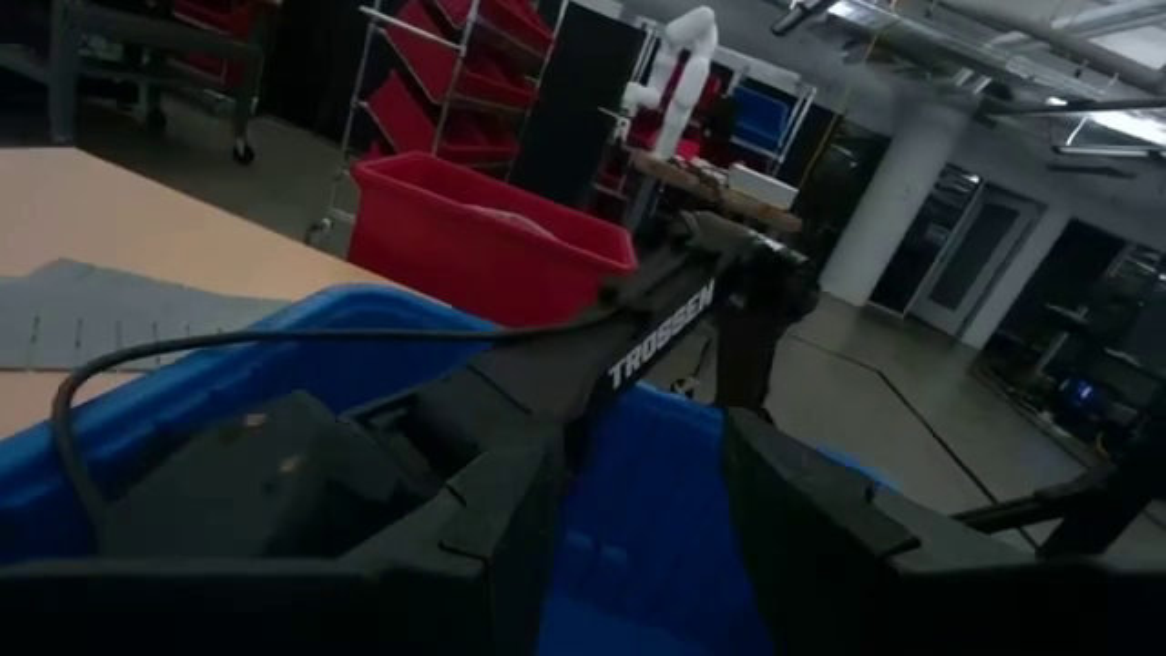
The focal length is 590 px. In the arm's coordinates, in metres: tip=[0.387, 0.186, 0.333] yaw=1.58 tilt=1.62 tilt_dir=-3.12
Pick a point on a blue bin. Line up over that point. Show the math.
Blue bin: pixel (649, 594)
Where the gripper would land: below the picture
Gap right in the picture ≈ 0.126 m
Gap up in the picture ≈ 0.271 m
Picture right, in the arm's axes = (cos(yaw), sin(yaw)) = (cos(1.58), sin(1.58)) = (-0.009, 1.000)
Picture up, in the arm's axes = (-sin(yaw), cos(yaw)) = (-1.000, -0.009)
Move = gap right · picture right + gap up · picture up = 0.126 · (-0.009, 1.000) + 0.271 · (-1.000, -0.009) = (-0.272, 0.124) m
Target = tip + move = (0.387, 0.186) + (-0.272, 0.124) = (0.115, 0.310) m
Distance to move = √((-0.272)² + 0.124²) = 0.299 m
Lined up before moving (within 0.02 m)? 0.299 ≥ 0.02, so no
